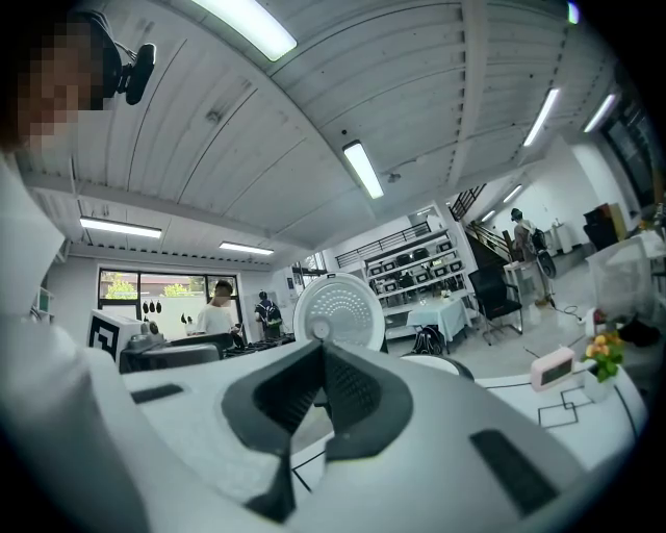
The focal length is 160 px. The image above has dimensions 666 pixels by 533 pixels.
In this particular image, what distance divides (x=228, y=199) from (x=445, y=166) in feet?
12.295

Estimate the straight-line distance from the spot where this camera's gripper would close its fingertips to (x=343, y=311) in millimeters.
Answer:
315

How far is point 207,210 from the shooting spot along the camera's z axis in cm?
199.9

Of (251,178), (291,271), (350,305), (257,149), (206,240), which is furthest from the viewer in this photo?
(291,271)

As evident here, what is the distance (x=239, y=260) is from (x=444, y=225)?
17.308 ft

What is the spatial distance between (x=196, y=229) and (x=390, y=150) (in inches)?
132.26

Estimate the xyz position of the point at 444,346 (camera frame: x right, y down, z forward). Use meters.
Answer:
(1.724, 1.155, 1.788)

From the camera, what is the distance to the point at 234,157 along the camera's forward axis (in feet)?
4.543

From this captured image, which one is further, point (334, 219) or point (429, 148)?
point (334, 219)

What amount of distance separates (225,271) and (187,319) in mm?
1620

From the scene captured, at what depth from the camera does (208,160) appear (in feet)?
4.214

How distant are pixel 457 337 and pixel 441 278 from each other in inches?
43.19

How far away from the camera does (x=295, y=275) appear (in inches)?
194.88

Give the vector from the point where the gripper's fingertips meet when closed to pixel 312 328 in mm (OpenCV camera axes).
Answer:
(-22, 97, 255)

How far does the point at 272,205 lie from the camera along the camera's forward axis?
240.4 centimetres

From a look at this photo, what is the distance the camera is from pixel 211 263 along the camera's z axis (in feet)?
11.801

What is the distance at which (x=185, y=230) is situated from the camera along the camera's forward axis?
2190 mm

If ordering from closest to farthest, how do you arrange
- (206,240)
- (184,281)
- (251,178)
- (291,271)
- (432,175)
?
1. (251,178)
2. (432,175)
3. (206,240)
4. (184,281)
5. (291,271)

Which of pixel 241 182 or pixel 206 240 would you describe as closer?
pixel 241 182

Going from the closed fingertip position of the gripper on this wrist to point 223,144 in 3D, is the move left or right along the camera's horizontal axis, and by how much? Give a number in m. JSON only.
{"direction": "left", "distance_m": 1.015}

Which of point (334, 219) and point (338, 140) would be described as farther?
point (334, 219)

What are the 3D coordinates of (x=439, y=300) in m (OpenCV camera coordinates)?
(1.917, 0.579, 2.251)

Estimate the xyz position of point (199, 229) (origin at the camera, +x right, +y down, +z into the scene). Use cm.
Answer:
(-222.9, -64.4, 232.9)

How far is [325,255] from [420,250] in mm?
2903

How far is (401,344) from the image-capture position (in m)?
2.553

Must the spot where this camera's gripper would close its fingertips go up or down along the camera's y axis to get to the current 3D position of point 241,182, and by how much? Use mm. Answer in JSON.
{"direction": "up", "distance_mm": 1128}

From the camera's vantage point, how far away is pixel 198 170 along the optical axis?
1330 millimetres
